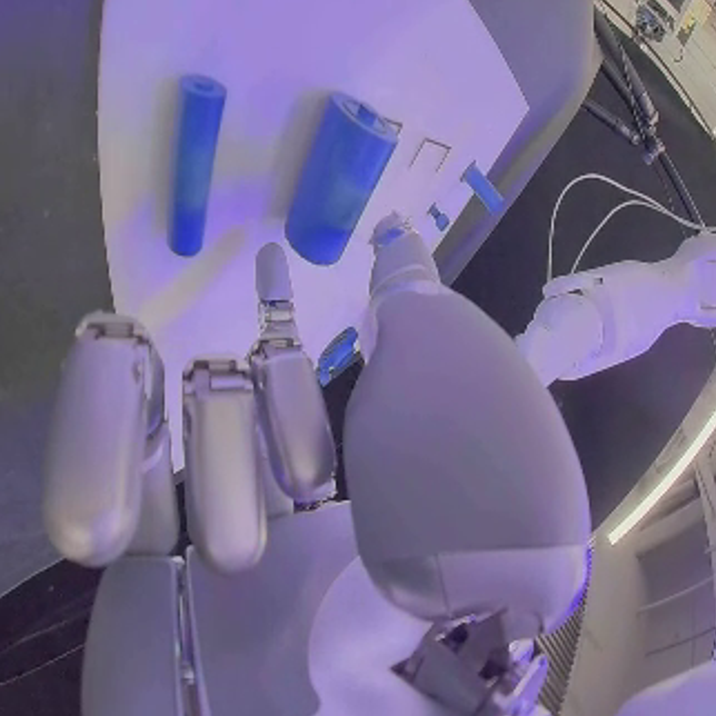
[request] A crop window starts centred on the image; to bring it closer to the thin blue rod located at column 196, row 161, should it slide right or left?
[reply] Left
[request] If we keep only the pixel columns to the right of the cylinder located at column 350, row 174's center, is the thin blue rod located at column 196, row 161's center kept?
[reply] No
